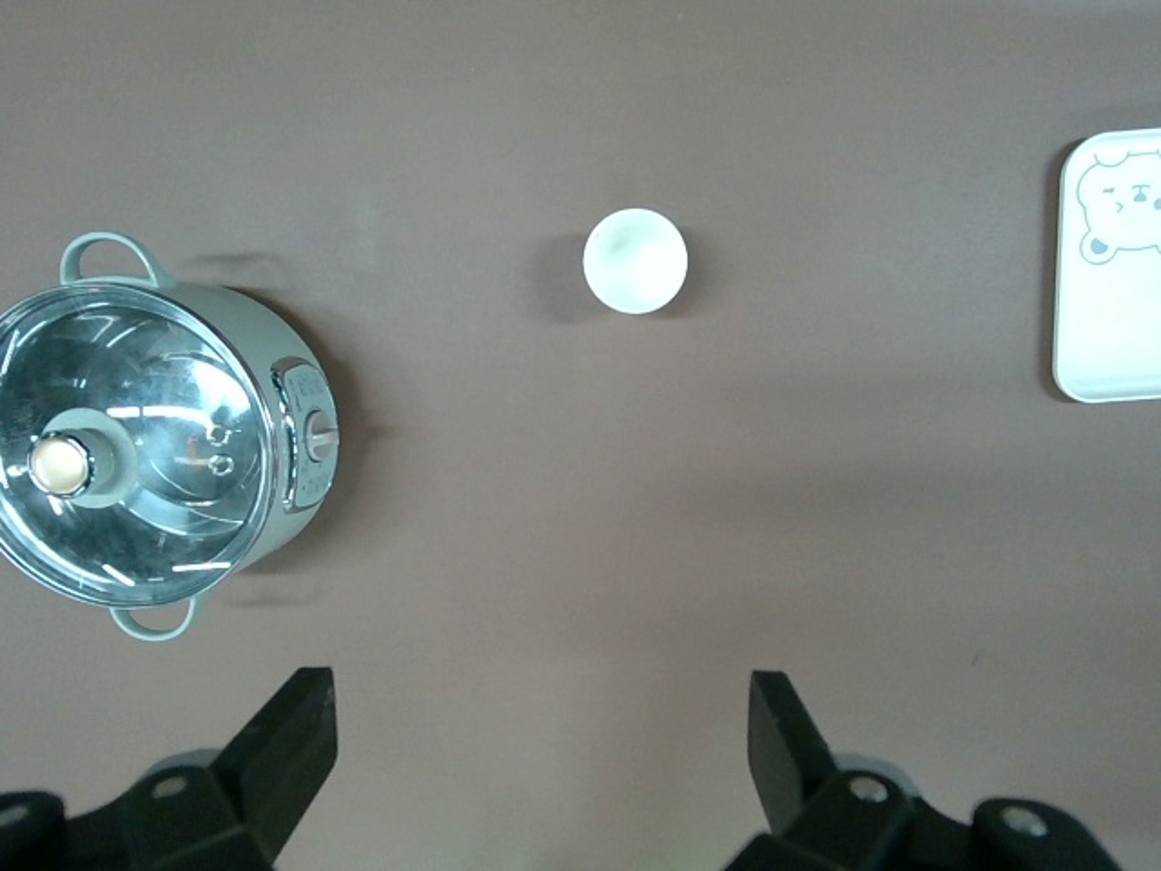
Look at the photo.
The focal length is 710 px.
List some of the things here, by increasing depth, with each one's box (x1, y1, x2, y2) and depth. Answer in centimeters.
- white ball: [582, 209, 688, 314]; 54.8 cm
- white electric cooking pot: [0, 232, 337, 641]; 55.8 cm
- white rectangular tray: [1054, 129, 1161, 403]; 59.2 cm

